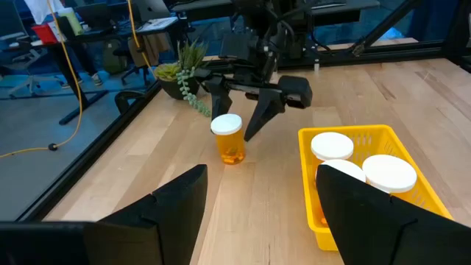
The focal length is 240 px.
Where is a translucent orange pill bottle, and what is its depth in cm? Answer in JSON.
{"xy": [226, 124], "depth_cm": 34.6}
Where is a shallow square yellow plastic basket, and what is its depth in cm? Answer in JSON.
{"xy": [375, 139], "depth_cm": 31.1}
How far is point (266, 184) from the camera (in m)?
0.330
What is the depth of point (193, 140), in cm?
43.9
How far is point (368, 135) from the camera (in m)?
0.310
